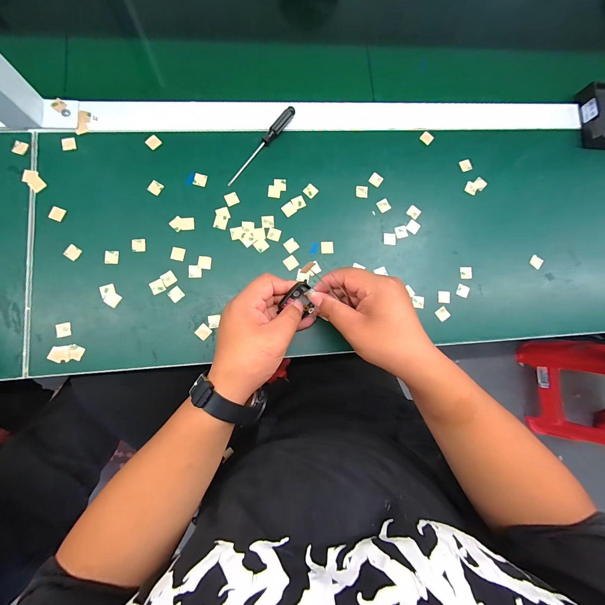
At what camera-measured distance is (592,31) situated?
1011 mm

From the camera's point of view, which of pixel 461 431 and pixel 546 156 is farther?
pixel 546 156

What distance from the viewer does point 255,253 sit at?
35.3 centimetres

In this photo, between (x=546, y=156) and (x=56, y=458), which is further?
(x=56, y=458)

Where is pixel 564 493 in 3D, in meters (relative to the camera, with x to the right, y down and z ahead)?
(0.246, 0.179, 0.274)

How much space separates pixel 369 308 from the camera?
266mm

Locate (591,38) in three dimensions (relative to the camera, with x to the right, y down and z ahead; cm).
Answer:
(102.9, -94.3, 102.4)

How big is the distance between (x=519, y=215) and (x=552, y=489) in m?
0.330

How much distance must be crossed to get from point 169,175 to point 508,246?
1.504 ft

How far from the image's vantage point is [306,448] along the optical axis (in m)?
0.318

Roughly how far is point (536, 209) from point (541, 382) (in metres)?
0.967

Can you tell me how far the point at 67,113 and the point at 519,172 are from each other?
60.8 cm

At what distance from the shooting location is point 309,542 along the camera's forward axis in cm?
24.6

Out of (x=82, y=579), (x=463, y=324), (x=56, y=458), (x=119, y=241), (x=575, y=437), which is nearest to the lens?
(x=82, y=579)

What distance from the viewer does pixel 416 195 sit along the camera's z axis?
38.6 cm

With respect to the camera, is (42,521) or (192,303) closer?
(192,303)

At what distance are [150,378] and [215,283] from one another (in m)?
0.163

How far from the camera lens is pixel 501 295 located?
1.266 feet

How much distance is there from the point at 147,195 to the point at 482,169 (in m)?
0.454

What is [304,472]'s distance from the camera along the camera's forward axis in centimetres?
29.2

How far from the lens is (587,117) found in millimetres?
417

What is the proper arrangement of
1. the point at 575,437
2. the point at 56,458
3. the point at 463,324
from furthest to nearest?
the point at 575,437 > the point at 56,458 > the point at 463,324

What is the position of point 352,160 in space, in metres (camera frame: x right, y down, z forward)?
(0.066, -0.191, 0.376)
